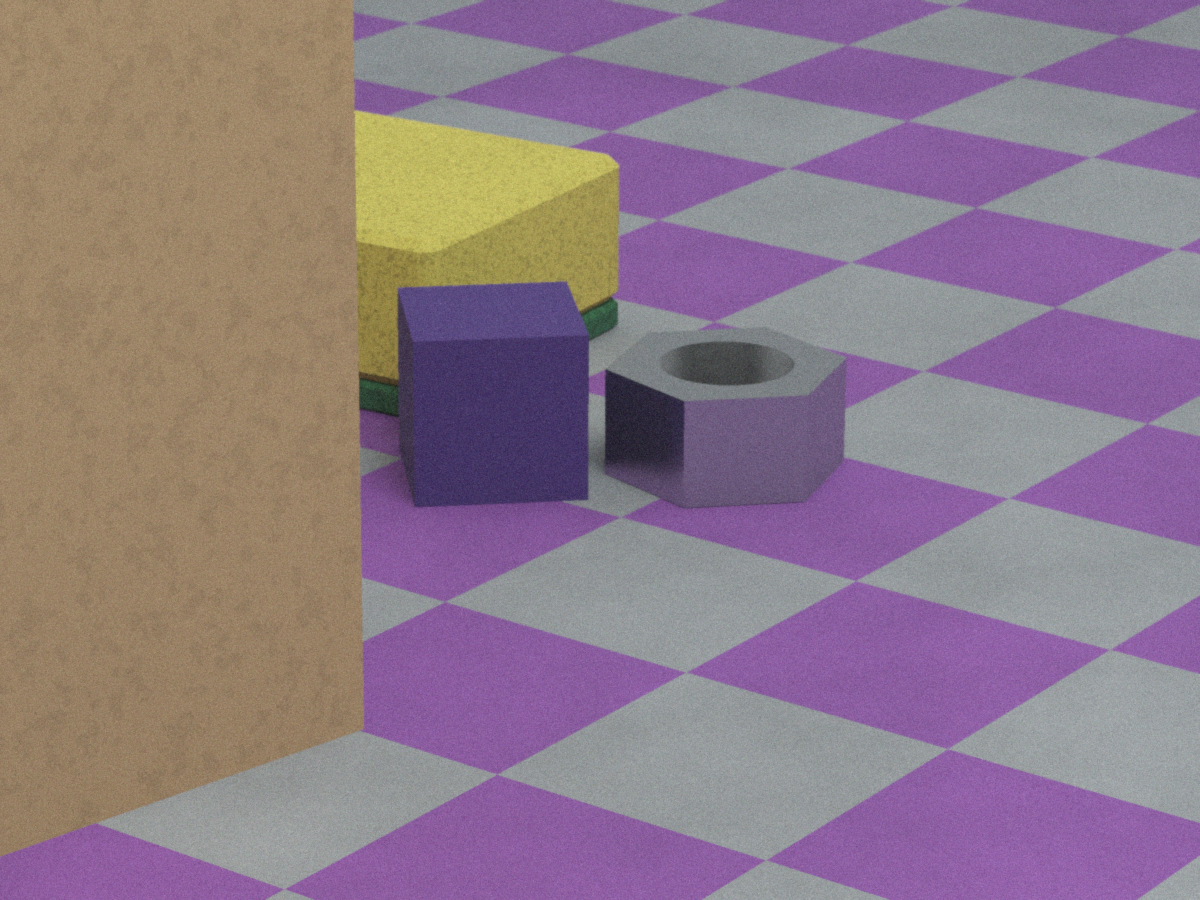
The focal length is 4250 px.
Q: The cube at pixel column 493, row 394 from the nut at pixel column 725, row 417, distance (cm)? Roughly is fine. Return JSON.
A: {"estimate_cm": 4}
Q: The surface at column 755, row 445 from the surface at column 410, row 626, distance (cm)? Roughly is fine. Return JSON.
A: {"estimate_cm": 8}
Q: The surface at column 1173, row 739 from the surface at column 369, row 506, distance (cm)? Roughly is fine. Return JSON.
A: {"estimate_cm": 16}
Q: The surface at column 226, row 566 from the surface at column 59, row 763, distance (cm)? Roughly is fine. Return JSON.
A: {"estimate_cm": 4}
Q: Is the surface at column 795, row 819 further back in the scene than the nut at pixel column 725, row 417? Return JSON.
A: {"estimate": false}
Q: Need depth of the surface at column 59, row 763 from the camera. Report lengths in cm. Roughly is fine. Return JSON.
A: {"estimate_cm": 62}
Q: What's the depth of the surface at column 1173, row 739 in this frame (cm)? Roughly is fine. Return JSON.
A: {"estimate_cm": 66}
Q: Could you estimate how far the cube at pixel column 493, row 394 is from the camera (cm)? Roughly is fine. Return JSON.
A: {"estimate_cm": 75}
